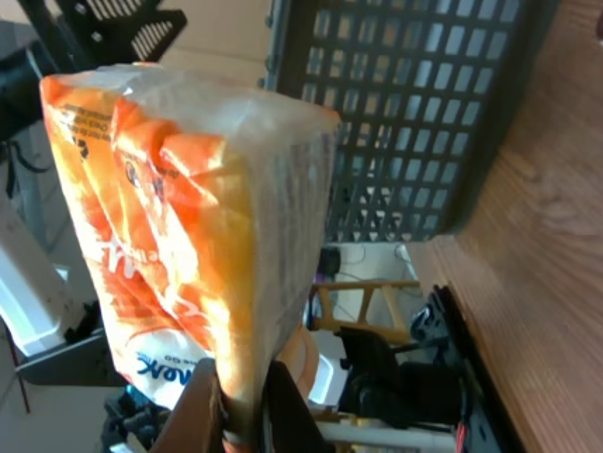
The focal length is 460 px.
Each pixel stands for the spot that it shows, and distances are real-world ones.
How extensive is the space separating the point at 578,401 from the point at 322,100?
0.347 m

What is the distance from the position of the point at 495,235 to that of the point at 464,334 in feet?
0.388

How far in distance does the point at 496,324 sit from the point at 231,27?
63.8 centimetres

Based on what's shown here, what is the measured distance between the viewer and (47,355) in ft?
1.277

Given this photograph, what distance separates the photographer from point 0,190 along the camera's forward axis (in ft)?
1.196

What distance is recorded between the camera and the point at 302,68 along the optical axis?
0.449m

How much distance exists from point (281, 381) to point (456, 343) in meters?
0.496

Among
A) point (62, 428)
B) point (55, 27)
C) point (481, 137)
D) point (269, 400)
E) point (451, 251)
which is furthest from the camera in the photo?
point (62, 428)

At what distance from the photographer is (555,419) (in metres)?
0.413

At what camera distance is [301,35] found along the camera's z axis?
0.429 m

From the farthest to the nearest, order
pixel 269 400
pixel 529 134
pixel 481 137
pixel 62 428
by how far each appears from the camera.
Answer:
1. pixel 62 428
2. pixel 481 137
3. pixel 529 134
4. pixel 269 400

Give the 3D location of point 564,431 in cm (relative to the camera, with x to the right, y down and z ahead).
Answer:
(21.4, 16.8, 40.4)

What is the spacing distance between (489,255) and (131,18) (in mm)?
436

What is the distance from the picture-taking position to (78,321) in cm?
41.2

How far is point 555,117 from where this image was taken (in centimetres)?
45.7

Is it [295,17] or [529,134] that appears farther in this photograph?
[529,134]

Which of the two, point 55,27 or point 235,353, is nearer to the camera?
point 235,353

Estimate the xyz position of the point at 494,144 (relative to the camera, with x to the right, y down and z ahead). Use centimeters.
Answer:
(21.9, -9.5, 55.0)

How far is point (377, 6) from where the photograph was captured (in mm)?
442

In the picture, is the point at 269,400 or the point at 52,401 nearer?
the point at 269,400

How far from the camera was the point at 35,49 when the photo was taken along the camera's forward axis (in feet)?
1.019

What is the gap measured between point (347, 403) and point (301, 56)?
35.6 centimetres

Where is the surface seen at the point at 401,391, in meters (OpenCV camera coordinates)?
(0.103, 0.174, 0.500)
